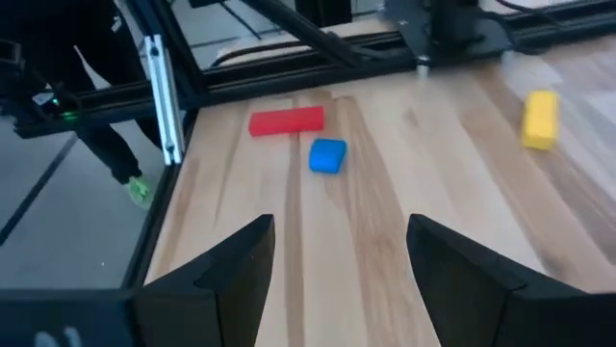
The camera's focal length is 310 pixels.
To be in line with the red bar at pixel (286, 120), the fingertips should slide 4.5 cm left.
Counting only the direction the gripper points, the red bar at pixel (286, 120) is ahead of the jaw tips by 27.7 cm.
